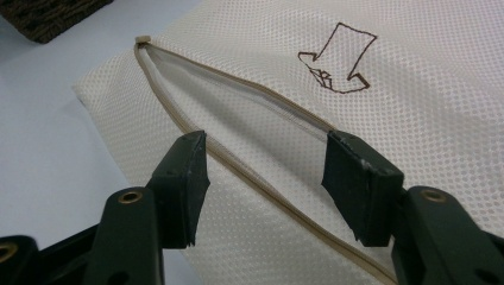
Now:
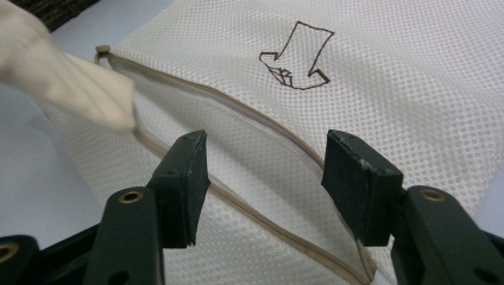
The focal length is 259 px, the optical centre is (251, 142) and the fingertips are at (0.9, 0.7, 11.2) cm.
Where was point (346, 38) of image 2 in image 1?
[389, 43]
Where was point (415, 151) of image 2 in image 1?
[457, 163]
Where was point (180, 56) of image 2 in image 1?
[218, 50]
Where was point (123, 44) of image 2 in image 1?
[161, 35]
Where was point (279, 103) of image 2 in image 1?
[320, 105]
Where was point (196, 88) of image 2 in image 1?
[237, 82]
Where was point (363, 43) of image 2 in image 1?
[407, 49]
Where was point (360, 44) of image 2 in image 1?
[404, 50]
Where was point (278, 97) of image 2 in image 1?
[319, 99]
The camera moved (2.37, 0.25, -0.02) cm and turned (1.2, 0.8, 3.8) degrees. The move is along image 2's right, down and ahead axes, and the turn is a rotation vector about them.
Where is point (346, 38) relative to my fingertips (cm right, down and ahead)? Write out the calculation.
Match in image 1: (389, 43)
Lens distortion: small
Corrected for the turn = (389, 43) rotated by (-1.2, -0.8, -3.8) degrees = (377, 41)
Shift in x = 377 - 346 = 31 px
Pixels from centre = 377 - 251 = 126 px
Depth = (focal length * move right - pixels from centre * move ahead) / shift = (259 * 2.37 - 126 * (-0.02)) / 31 = (613.83 - (-2.52)) / 31 = 616.35 / 31 = 19.9 cm
Right of the camera = (x - centre x) * depth / focal length = (346 - 251) * 19.9 / 259 = 7.3 cm
Down from the camera = (y - centre y) * depth / focal length = (38 - 142) * 19.9 / 259 = -8.0 cm
From the fingertips = (right, down, depth) - fingertips = (7.3, -8.0, 19.9) - (0.9, 0.7, 11.2) = (6.4, -8.7, 8.7) cm
Is that point where the fingertips would close? no
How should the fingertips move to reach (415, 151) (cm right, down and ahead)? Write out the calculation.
Match in image 1: (457, 163)
Lens distortion: small
Corrected for the turn = (457, 163) rotated by (-1.2, -0.8, -3.8) degrees = (453, 155)
Shift in x = 453 - 415 = 38 px
Pixels from centre = 453 - 251 = 202 px
Depth = (focal length * move right - pixels from centre * move ahead) / shift = (259 * 2.37 - 202 * (-0.02)) / 38 = (613.83 - (-4.04)) / 38 = 617.87 / 38 = 16.3 cm
Right of the camera = (x - centre x) * depth / focal length = (415 - 251) * 16.3 / 259 = 10.3 cm
Down from the camera = (y - centre y) * depth / focal length = (151 - 142) * 16.3 / 259 = 0.6 cm
From the fingertips = (right, down, depth) - fingertips = (10.3, 0.6, 16.3) - (0.9, 0.7, 11.2) = (9.4, -0.1, 5.1) cm
Is that point where the fingertips would close? no
